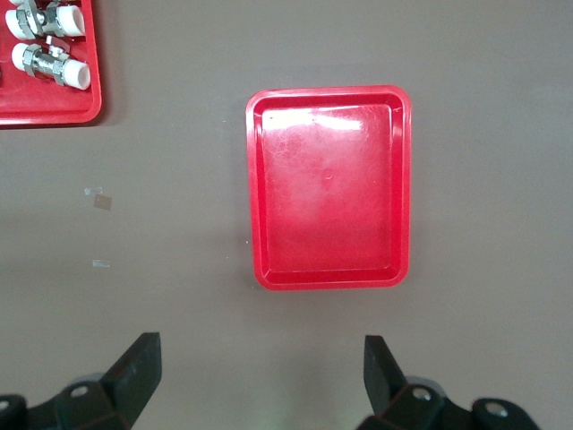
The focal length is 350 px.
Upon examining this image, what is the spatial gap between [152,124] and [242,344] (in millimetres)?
426

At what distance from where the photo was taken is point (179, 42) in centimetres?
56.6

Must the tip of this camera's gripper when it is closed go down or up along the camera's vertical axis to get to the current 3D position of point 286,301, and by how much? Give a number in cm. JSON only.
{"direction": "down", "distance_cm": 9.6}

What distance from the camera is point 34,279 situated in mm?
634

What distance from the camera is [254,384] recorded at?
661 millimetres

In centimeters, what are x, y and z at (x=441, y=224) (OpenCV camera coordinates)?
(26.9, 1.4, 60.7)

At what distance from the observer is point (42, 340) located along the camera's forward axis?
0.652 m

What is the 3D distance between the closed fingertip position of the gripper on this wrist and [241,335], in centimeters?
51.5

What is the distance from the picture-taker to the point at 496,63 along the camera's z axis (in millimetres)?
564

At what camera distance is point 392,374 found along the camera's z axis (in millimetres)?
116

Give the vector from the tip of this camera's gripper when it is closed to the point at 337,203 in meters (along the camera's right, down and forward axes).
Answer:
(0.095, -0.082, 0.439)

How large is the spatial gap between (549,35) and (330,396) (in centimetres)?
73.1

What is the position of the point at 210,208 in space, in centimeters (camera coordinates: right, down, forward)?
(-13.7, -1.4, 61.0)

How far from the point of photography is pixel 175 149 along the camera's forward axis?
59.4cm

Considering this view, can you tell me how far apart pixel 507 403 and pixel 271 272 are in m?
0.526

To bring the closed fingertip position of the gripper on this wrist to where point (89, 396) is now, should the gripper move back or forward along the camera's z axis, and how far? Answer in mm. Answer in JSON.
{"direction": "back", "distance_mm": 59}

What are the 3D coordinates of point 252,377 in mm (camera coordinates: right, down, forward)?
(-68, 308, 659)

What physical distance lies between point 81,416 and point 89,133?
605 mm

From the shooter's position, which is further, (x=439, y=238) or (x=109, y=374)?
(x=439, y=238)

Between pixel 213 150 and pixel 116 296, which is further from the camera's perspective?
pixel 116 296

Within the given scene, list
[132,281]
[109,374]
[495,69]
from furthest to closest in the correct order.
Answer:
[132,281]
[495,69]
[109,374]

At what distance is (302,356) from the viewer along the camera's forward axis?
0.651 m

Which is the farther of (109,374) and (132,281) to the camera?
(132,281)

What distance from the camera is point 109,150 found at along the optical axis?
59.6 cm

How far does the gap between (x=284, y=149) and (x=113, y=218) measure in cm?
32.8

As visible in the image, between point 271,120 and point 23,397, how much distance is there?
0.708m

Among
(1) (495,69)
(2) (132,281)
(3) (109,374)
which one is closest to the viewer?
(3) (109,374)
